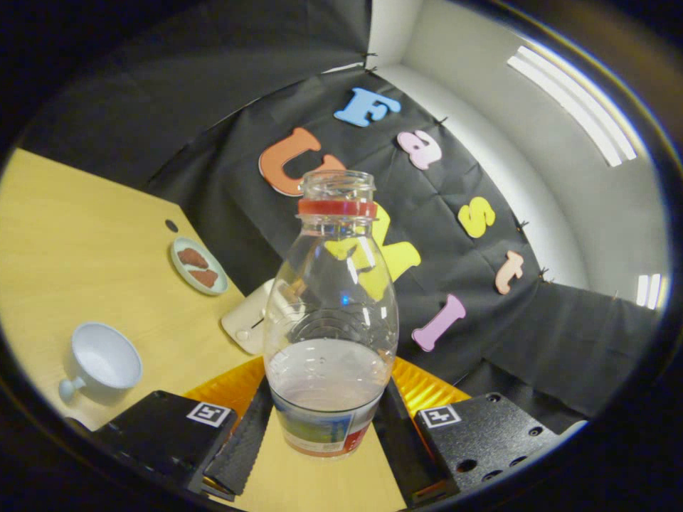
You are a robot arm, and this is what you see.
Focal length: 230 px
From the camera's viewpoint, the farther of the orange ribbed coaster seen at (221, 390) and the small plate seen at (199, 267) is the small plate.
From the camera's viewpoint, the farther of the surface at (194, 197) and the surface at (402, 183) is the surface at (402, 183).
From the camera's viewpoint, the farther of the surface at (151, 190) and the surface at (285, 331) is the surface at (151, 190).
From the camera's viewpoint, the farther of the surface at (437, 280) and the surface at (318, 388) is the surface at (437, 280).
